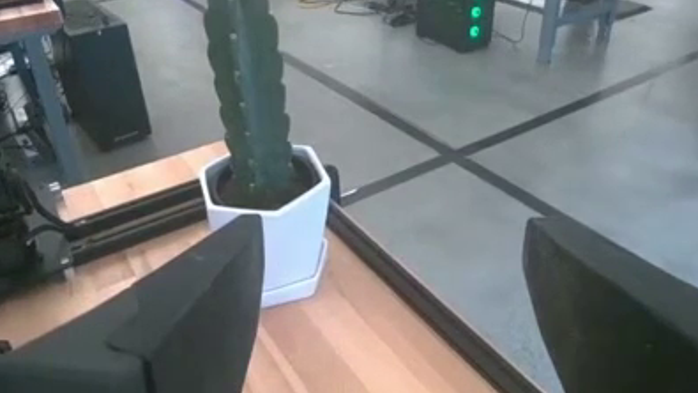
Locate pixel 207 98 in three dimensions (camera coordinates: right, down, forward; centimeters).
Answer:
(-74.3, -51.7, 296.0)

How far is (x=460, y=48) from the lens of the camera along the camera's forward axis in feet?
11.696

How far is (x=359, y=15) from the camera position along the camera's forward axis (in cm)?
425.3

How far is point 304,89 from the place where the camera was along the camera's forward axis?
3.176 meters

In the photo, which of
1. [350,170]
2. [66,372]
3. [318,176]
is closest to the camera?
[66,372]

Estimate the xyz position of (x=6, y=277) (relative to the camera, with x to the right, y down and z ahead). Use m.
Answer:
(-0.402, 0.094, 0.665)

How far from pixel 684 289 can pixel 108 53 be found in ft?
8.831

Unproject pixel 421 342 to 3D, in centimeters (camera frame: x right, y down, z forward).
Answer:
(7.3, 14.6, 59.2)

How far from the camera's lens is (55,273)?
2.230 ft

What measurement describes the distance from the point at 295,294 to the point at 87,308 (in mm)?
237

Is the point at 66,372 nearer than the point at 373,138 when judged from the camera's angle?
Yes

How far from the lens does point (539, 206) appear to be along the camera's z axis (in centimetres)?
218.8

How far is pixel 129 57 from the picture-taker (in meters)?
2.514

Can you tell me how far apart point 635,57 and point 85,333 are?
3822mm

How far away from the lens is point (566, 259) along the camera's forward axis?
8.9cm

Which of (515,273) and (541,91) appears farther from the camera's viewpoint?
(541,91)

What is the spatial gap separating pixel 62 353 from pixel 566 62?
11.860ft

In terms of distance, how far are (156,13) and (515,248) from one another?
11.376 feet

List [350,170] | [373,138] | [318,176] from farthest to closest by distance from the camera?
1. [373,138]
2. [350,170]
3. [318,176]

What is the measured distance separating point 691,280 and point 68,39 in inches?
98.71

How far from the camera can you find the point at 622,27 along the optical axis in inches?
149.18

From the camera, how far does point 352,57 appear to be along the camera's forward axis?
3558mm

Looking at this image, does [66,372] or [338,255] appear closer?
[66,372]
